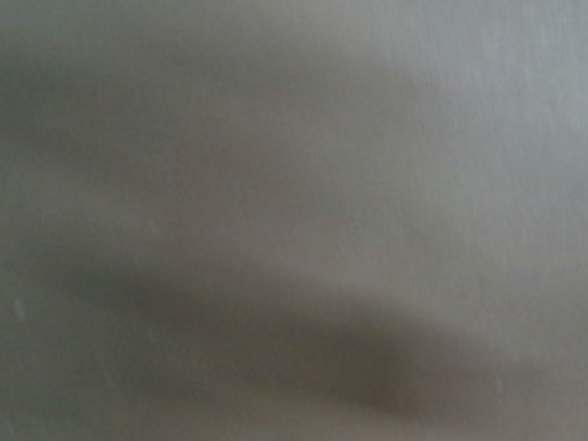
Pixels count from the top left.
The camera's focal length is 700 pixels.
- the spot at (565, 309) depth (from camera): 0.187 m
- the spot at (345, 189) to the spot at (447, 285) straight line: 0.039 m
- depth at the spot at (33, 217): 0.193 m
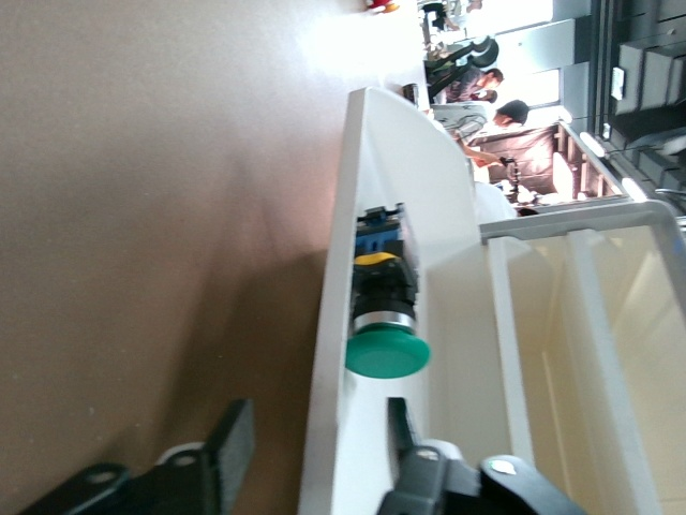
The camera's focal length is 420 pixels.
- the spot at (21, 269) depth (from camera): 0.134 m
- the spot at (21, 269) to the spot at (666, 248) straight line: 0.409 m
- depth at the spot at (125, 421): 0.166 m
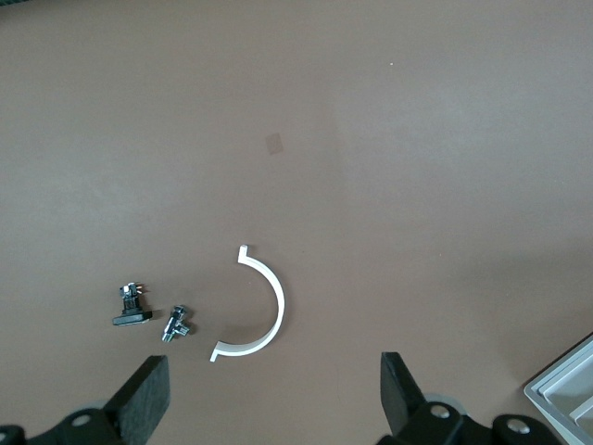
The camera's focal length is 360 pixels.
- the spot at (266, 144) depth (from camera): 0.556 m
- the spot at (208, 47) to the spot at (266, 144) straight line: 0.170 m
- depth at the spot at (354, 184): 0.558 m
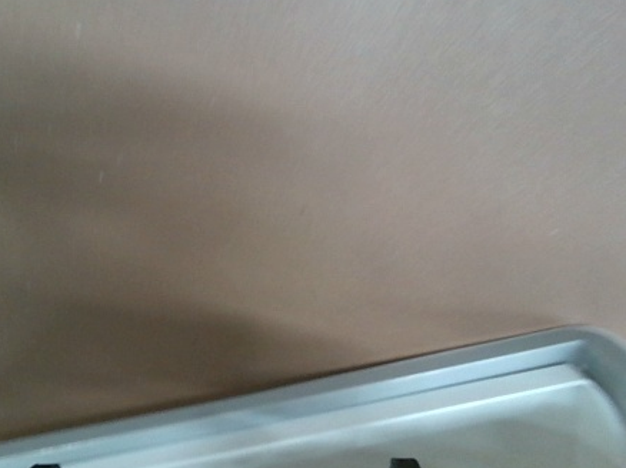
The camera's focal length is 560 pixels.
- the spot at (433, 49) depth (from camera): 0.177 m
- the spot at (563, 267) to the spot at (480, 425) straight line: 0.065 m
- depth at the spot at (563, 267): 0.210 m
